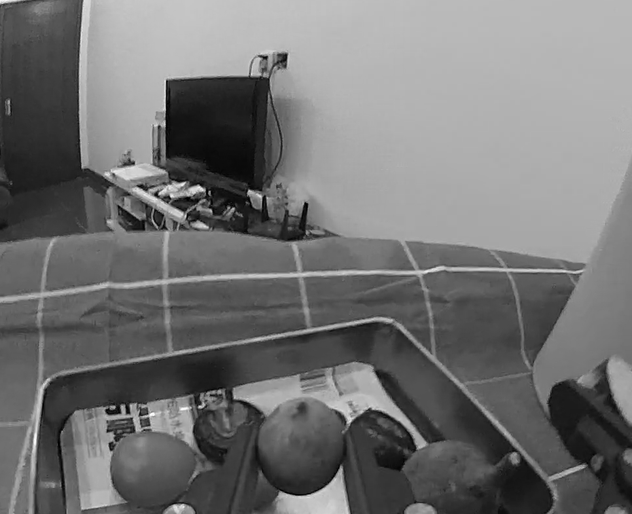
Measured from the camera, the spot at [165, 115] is 2003 mm away.
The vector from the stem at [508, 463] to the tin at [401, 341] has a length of 106 mm.
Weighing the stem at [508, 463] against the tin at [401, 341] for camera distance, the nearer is the stem.
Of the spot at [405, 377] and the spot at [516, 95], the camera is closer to the spot at [405, 377].
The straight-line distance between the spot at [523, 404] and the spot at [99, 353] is 288 mm.
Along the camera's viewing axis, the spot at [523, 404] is 244 mm out.
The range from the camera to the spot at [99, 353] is 216 mm.
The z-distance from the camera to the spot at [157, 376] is 186 mm.
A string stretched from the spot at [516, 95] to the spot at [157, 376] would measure 1064 mm.
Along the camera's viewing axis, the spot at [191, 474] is 152 mm out.
